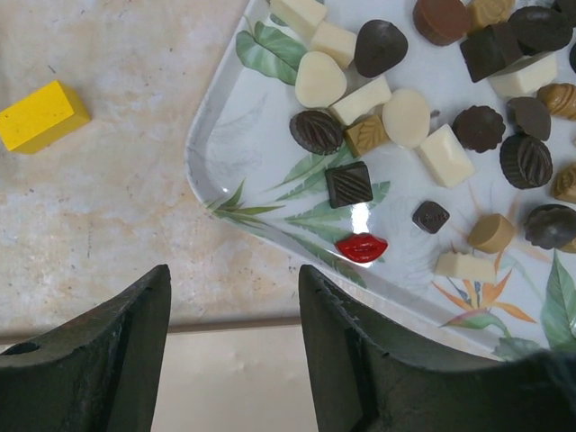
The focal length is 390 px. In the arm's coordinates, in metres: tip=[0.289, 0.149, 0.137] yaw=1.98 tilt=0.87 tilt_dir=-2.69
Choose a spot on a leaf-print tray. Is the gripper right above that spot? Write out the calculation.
Leaf-print tray: pixel (553, 305)
Where the gripper would land: (246, 248)
Error right in the picture ≈ 0.212 m
Error up in the picture ≈ -0.037 m
Picture right, in the arm's axes = (cos(yaw), sin(yaw)) = (cos(1.98), sin(1.98)) = (-0.398, 0.917)
Picture up, in the arm's axes = (-sin(yaw), cos(yaw)) = (-0.917, -0.398)
Move = error right · picture right + error up · picture up = 0.212 · (-0.398, 0.917) + (-0.037) · (-0.917, -0.398) = (-0.050, 0.209) m
New position = tip + move = (0.289, 0.149) + (-0.050, 0.209) = (0.239, 0.358) m
Distance to move = √((-0.050)² + 0.209²) = 0.215 m
Lined up (within 0.02 m)? 0.215 ≥ 0.02, so no
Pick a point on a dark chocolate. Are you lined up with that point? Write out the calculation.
Dark chocolate: pixel (349, 186)
Where the gripper would land: (246, 248)
Error right in the picture ≈ 0.066 m
Error up in the picture ≈ 0.042 m
Picture right, in the arm's axes = (cos(yaw), sin(yaw)) = (cos(1.98), sin(1.98)) = (-0.398, 0.917)
Picture up, in the arm's axes = (-sin(yaw), cos(yaw)) = (-0.917, -0.398)
Move = error right · picture right + error up · picture up = 0.066 · (-0.398, 0.917) + 0.042 · (-0.917, -0.398) = (-0.065, 0.044) m
New position = tip + move = (0.289, 0.149) + (-0.065, 0.044) = (0.224, 0.193) m
Distance to move = √((-0.065)² + 0.044²) = 0.078 m
Lined up (within 0.02 m)? 0.078 ≥ 0.02, so no
